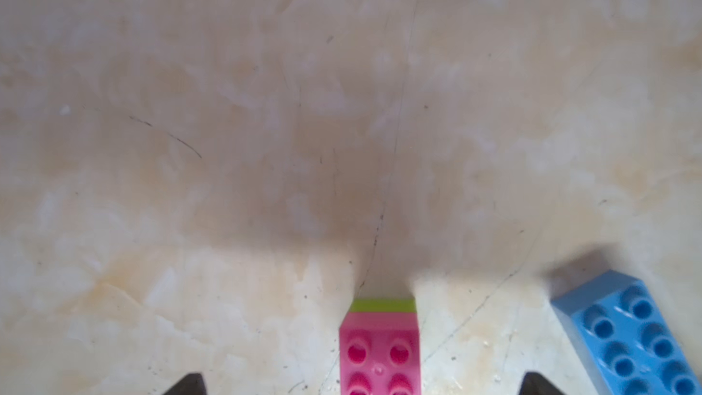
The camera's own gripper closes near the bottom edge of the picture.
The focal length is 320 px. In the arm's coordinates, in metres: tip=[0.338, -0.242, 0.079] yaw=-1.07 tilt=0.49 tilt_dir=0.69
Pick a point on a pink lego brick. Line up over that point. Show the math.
Pink lego brick: at (378, 338)
Spot straight below the gripper: (368, 349)
Error right in the image ≈ 0.003 m
Error up in the image ≈ 0.004 m
Image right, in the arm's axes = (cos(yaw), sin(yaw)) = (cos(-1.07), sin(-1.07)) = (0.480, -0.877)
Image up, in the arm's axes = (-sin(yaw), cos(yaw)) = (0.877, 0.480)
Move = error right * image right + error up * image up = 0.003 * (0.480, -0.877) + 0.004 * (0.877, 0.480) = (0.005, -0.001) m
Goal = tip + move = (0.338, -0.242) + (0.005, -0.001) = (0.343, -0.243) m
Distance to move = sqrt(0.005^2 + (-0.001)^2) = 0.005 m
Lined up before moving (within 0.02 m)? 0.005 < 0.02, so yes
